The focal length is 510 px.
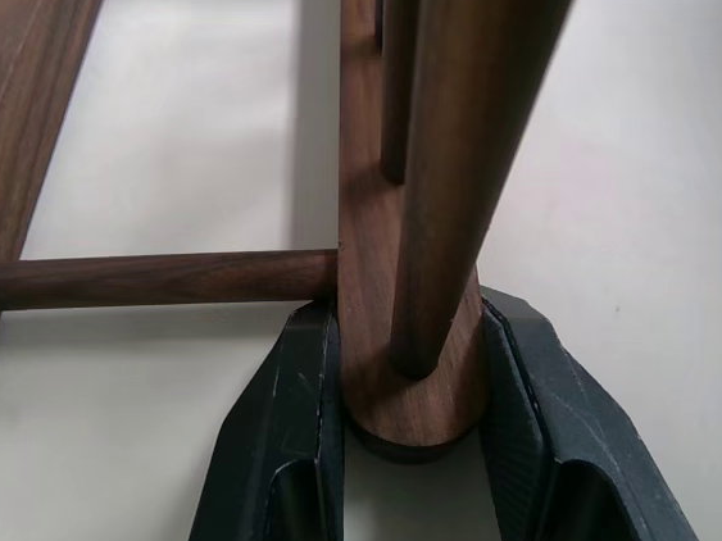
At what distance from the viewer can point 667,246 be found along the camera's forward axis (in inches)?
4.35

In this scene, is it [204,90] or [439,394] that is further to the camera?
[204,90]

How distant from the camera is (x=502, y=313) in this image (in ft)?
0.264

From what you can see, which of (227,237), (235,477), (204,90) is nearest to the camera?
(235,477)

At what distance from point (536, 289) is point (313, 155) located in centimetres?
6.1

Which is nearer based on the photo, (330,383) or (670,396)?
(330,383)

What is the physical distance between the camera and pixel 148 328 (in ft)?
0.340

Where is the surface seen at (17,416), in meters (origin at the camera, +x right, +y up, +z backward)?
(-0.066, -0.028, -0.096)

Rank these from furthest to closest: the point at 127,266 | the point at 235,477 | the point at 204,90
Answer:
the point at 204,90, the point at 127,266, the point at 235,477

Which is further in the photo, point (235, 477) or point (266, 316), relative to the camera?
point (266, 316)

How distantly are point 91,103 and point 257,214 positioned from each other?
6.6 cm

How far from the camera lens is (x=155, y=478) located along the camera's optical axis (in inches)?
3.52

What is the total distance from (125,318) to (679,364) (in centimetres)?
11.2

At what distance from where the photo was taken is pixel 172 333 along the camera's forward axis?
0.338 feet

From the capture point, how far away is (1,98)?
111 mm

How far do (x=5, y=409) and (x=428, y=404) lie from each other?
0.271ft

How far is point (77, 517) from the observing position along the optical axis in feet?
0.284

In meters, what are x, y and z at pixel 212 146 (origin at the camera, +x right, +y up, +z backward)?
(-0.038, 0.032, -0.128)

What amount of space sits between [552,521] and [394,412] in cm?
2.5

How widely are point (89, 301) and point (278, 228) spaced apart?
0.042 metres

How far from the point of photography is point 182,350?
0.101m

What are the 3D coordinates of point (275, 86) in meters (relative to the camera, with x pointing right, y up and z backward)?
(-0.024, 0.051, -0.138)

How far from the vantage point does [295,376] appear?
7.1 cm
